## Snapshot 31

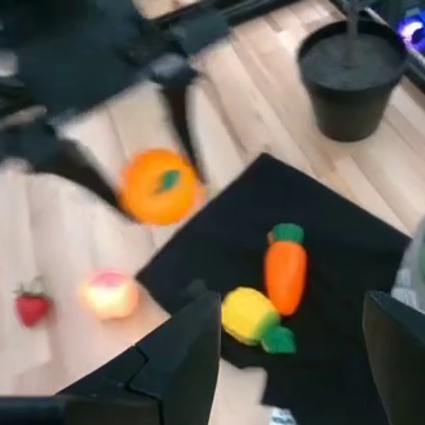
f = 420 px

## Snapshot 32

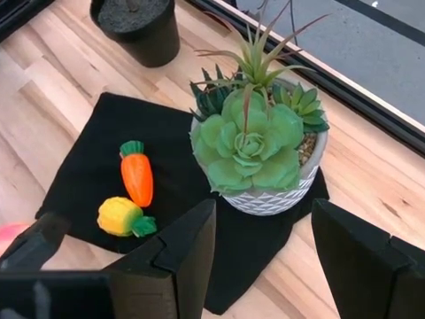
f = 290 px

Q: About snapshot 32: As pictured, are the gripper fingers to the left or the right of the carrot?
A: right
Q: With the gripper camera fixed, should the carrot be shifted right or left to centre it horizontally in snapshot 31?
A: left
